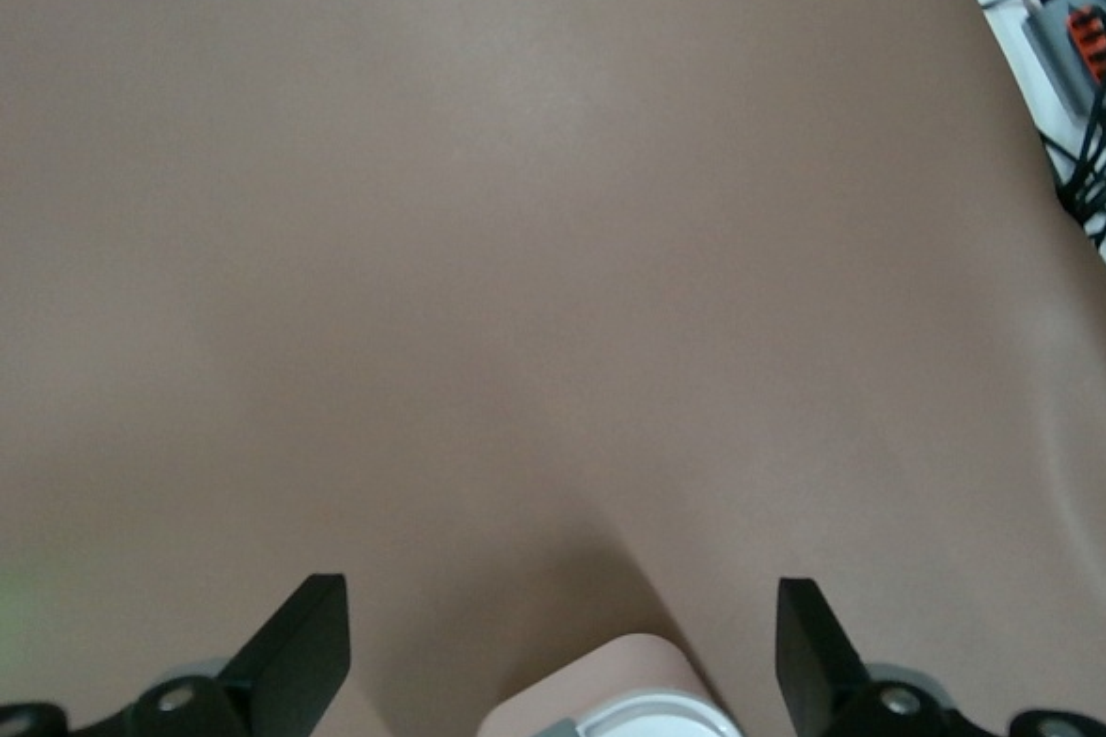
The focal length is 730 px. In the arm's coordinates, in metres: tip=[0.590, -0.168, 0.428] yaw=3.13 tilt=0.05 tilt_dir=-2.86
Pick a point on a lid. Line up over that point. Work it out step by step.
Lid: pixel (663, 736)
Going straight down, the gripper lands at: (571, 378)
Gap right in the picture ≈ 0.054 m
Gap up in the picture ≈ -0.211 m
Picture right, in the arm's axes = (cos(yaw), sin(yaw)) = (cos(3.13), sin(3.13)) = (-1.000, 0.012)
Picture up, in the arm's axes = (-sin(yaw), cos(yaw)) = (-0.012, -1.000)
Move = gap right * picture right + gap up * picture up = 0.054 * (-1.000, 0.012) + (-0.211) * (-0.012, -1.000) = (-0.051, 0.212) m
New position = tip + move = (0.590, -0.168) + (-0.051, 0.212) = (0.539, 0.044) m
Distance to move = sqrt((-0.051)^2 + 0.212^2) = 0.218 m
Lined up before the move (within 0.02 m)? 0.218 >= 0.02, so no
